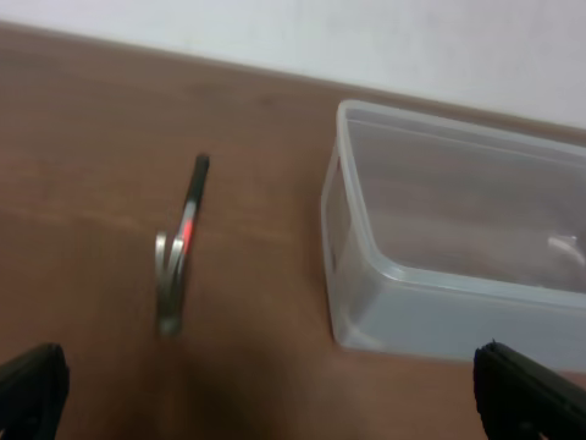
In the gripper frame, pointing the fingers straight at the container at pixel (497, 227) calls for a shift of 0.222 meters right and 0.116 meters down.
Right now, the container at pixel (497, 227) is 0.389 meters from the gripper tips.
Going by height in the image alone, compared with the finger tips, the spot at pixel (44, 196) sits higher.
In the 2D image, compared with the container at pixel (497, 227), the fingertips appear lower.
